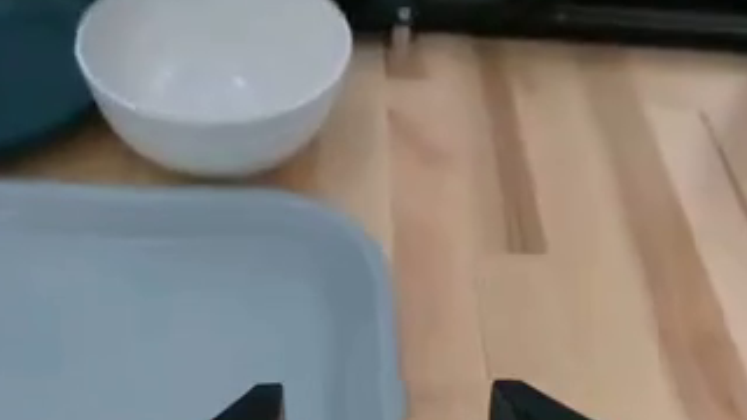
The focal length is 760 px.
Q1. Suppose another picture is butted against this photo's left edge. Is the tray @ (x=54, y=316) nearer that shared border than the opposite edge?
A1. Yes

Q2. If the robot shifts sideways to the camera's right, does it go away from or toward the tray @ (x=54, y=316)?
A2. Away from

